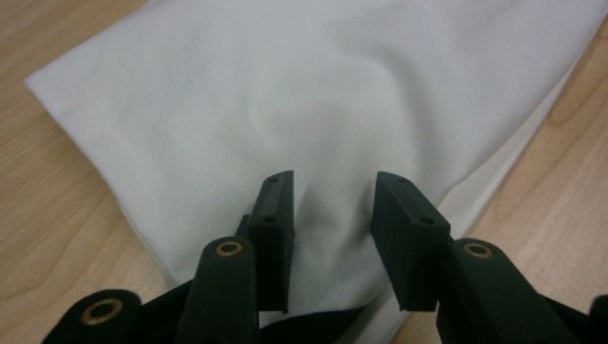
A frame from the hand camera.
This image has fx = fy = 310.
How far away does pixel [395, 46] sit from the point where this was shot in inches? Roughly is fine.

About 5 inches from the camera.

What's the camera's distance to pixel [360, 261] in inches? Roughly is fine.

Pixel [360, 261] sits about 4 inches away.

Estimate the depth separation of pixel [409, 66] relative to pixel [172, 235]. Use inches. Roughly is fine.

My estimate is 1 inch.

From the camera, how far is the cloth at [287, 92] in inches? Roughly is fine.

It's 5 inches away.

How far is pixel [95, 235] from me, looking through this camera in inches? Roughly is fine.

I'd say 5 inches.

Between pixel [172, 235] and the cloth at [287, 92], what's the distance in inches? Roughly is fine.

They're about 3 inches apart.

Pixel [581, 142]: less than 3 inches from camera? Reply YES or NO.

NO

